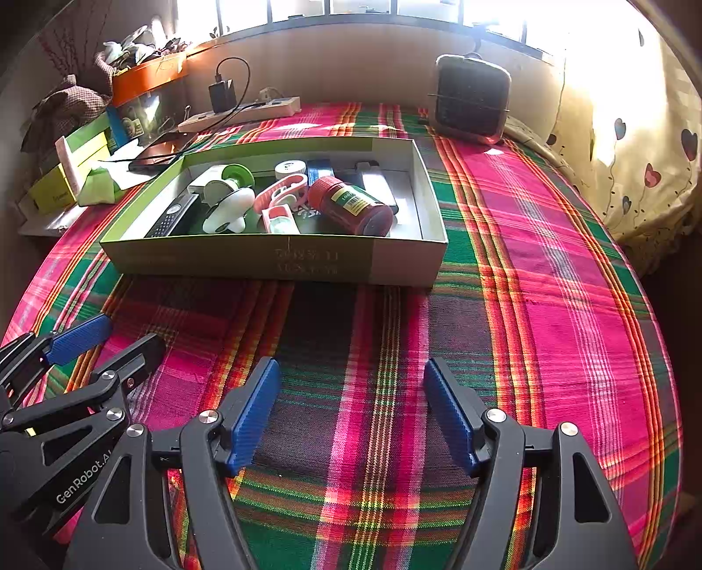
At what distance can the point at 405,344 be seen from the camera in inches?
5.25

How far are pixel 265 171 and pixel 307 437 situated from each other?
242 millimetres

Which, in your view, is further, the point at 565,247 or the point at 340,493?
the point at 565,247

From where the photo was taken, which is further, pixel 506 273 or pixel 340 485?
pixel 506 273

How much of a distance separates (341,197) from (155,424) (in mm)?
170

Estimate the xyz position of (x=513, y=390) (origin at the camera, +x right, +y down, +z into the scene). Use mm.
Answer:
(84, 49, 114)

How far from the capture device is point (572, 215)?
0.221 m

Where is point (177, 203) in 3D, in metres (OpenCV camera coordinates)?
(-0.141, -0.074, 0.180)

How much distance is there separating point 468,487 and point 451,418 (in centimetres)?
4.7

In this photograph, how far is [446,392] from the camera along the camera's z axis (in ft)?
0.288

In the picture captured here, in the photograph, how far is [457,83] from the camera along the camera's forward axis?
269mm

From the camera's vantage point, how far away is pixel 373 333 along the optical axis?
138 mm

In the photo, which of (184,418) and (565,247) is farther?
(565,247)

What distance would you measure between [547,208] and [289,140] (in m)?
0.277

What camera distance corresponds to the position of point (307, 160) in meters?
0.236

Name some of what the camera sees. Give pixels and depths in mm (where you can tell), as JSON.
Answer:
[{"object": "red bottle", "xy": [351, 205], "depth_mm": 154}, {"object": "curtain", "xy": [636, 132]}, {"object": "small grey heater", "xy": [472, 94], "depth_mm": 272}, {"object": "shallow green cardboard box", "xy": [246, 259], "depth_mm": 144}]

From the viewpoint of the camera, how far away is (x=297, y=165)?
0.212 m

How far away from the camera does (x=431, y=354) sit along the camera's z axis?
0.425ft
